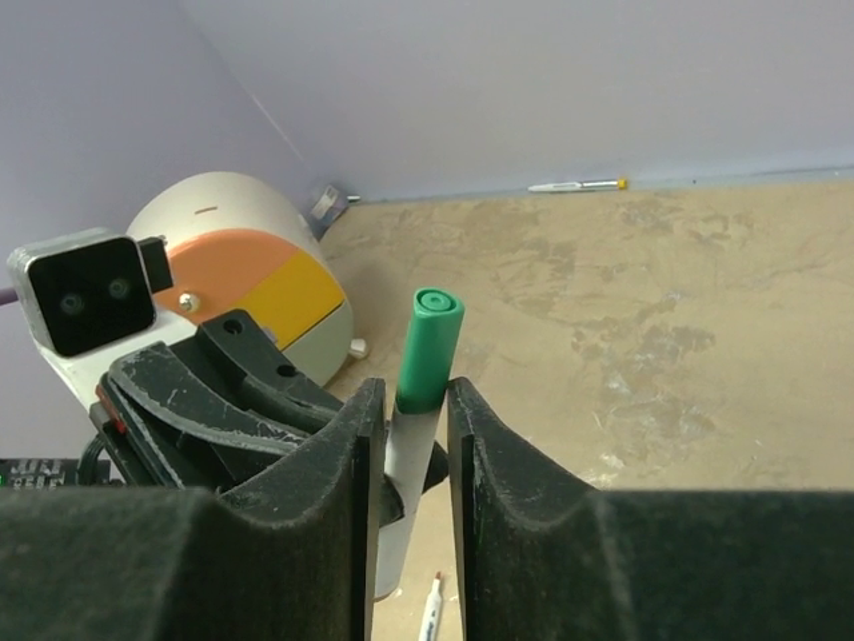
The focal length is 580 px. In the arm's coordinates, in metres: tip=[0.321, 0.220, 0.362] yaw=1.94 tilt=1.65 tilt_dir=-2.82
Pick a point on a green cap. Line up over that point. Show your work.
Green cap: at (441, 310)
Spot straight below the gripper: below the picture
Gap right in the picture ≈ 0.020 m
Gap up in the picture ≈ -0.001 m
Picture right, in the arm's axes = (cos(yaw), sin(yaw)) = (cos(1.94), sin(1.94)) = (-0.361, 0.933)
Picture up, in the arm's axes = (-sin(yaw), cos(yaw)) = (-0.933, -0.361)
Move = gap right · picture right + gap up · picture up = 0.020 · (-0.361, 0.933) + (-0.001) · (-0.933, -0.361) = (-0.006, 0.019) m
Target = tip + move = (0.321, 0.220) + (-0.006, 0.019) = (0.315, 0.239) m
Length of the move = √((-0.006)² + 0.019²) = 0.01992 m
Lined up to begin with (within 0.02 m)? 0.01992 < 0.02, so yes
